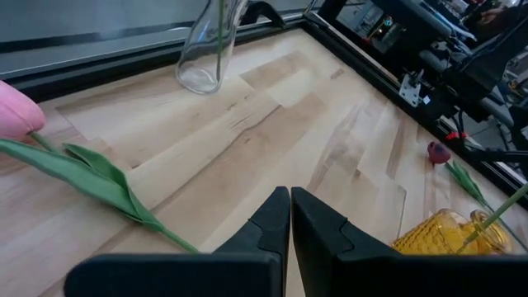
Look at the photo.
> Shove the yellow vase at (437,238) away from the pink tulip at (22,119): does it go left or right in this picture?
right
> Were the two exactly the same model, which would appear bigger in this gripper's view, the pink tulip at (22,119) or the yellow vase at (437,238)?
the pink tulip
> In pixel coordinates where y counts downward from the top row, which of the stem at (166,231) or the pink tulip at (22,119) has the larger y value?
the stem
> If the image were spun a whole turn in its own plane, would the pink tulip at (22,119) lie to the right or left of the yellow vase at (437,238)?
left
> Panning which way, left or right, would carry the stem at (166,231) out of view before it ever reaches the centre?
right
